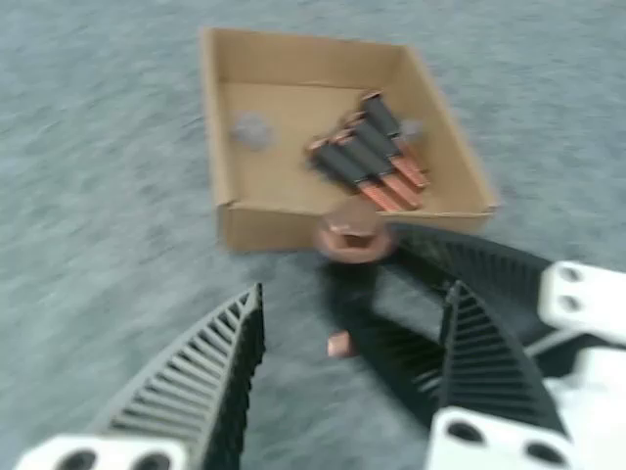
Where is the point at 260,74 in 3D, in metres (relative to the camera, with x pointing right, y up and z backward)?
(-0.040, 0.125, -0.338)

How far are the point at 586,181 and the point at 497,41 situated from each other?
18.9cm

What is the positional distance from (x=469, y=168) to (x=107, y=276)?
0.712 ft

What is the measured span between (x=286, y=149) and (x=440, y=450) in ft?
0.85

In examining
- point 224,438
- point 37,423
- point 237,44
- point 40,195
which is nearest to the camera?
point 224,438

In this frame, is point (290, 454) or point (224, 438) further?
point (290, 454)

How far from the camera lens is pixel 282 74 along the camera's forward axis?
1.124 feet

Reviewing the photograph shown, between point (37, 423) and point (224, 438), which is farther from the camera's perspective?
point (37, 423)

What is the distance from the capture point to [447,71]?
1.387 ft

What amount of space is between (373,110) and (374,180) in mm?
51

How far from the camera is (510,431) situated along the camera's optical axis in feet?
0.24

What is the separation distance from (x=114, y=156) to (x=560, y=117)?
378mm

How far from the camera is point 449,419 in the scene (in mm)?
75

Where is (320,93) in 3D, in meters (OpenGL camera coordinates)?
(0.005, 0.114, -0.348)

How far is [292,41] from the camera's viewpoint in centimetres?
32.1

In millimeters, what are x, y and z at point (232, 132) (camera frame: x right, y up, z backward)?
(-56, 73, -306)

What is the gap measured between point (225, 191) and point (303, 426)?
11.6cm

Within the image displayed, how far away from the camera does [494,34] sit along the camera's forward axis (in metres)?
0.47

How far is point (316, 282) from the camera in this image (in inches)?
9.45

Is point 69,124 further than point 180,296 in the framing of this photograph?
Yes

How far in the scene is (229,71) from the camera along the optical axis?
0.33 metres

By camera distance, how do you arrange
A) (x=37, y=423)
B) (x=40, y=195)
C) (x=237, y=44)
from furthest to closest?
1. (x=237, y=44)
2. (x=40, y=195)
3. (x=37, y=423)

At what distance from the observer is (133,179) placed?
0.856 feet
